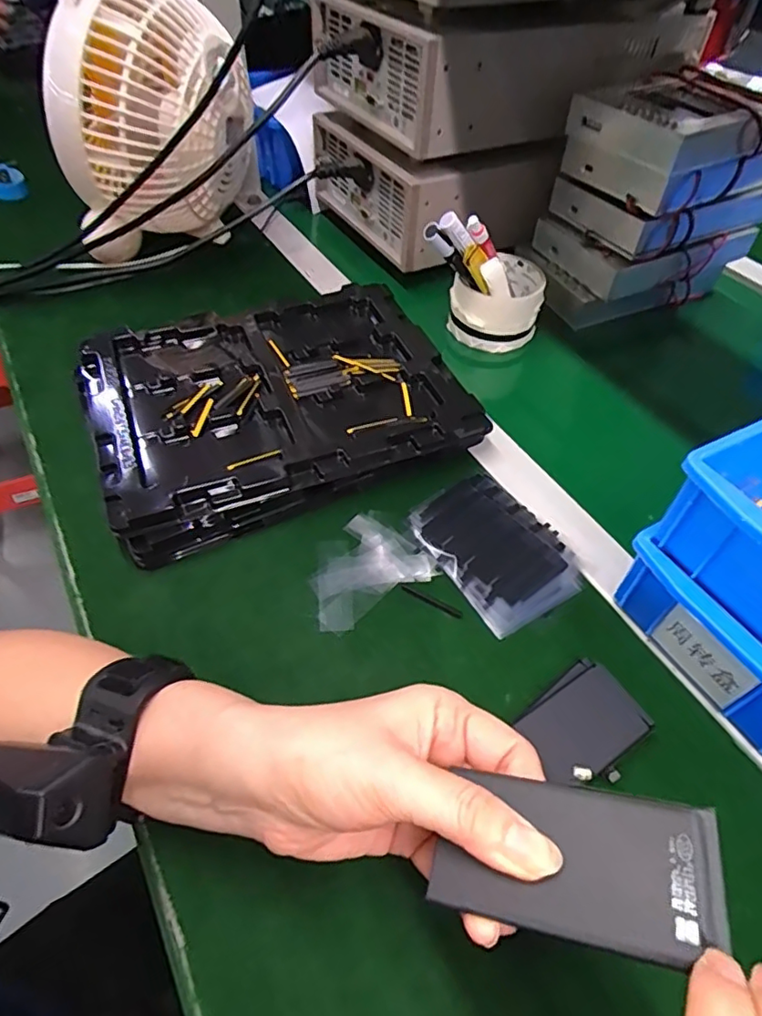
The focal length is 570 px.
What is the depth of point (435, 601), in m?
0.36
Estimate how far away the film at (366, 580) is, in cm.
37.6
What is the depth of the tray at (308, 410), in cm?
44.3
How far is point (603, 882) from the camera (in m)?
0.18
